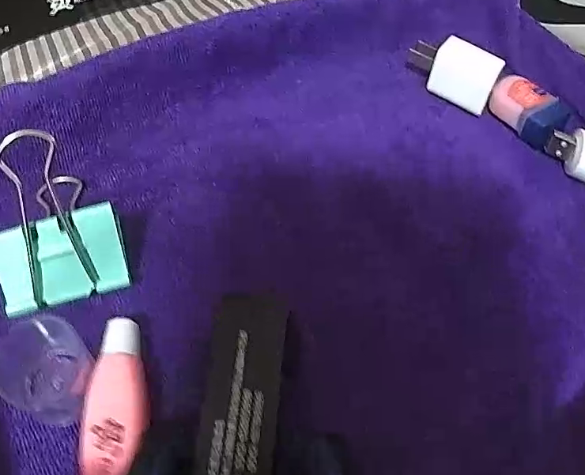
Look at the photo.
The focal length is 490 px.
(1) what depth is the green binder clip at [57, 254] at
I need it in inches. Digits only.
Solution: 5.2
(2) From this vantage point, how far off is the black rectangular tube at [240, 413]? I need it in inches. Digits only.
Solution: 4.5
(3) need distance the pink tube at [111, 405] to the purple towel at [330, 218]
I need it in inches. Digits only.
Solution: 3.7
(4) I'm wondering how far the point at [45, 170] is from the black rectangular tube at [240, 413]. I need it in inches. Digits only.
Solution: 4.4
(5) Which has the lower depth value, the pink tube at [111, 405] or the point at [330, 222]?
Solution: pink tube at [111, 405]
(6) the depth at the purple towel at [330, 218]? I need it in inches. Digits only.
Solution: 6.6
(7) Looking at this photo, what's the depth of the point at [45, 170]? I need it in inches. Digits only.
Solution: 6.2
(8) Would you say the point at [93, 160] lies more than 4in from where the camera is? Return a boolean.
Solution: true
